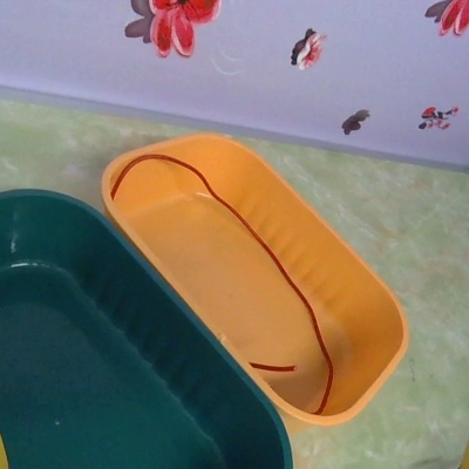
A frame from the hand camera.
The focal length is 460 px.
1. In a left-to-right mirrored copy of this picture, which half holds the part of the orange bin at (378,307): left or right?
left
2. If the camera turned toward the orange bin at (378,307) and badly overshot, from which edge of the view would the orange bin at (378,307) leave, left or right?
left
